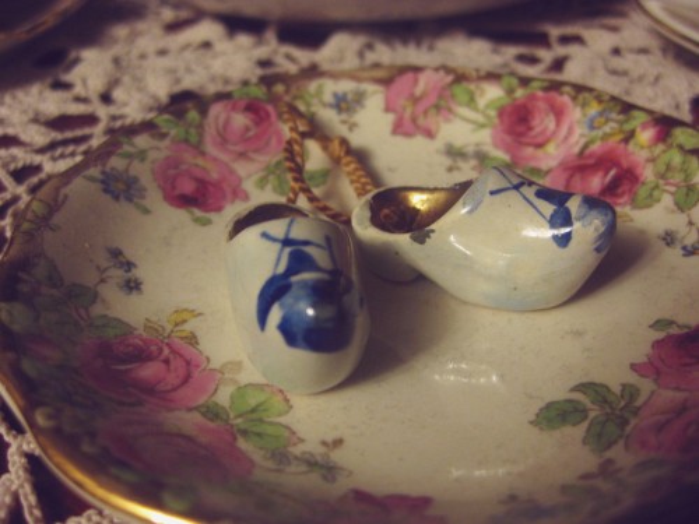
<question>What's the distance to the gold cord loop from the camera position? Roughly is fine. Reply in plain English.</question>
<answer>Somewhere near 8 in.</answer>
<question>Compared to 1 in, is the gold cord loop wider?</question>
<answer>no</answer>
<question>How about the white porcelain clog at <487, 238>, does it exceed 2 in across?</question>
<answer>no</answer>
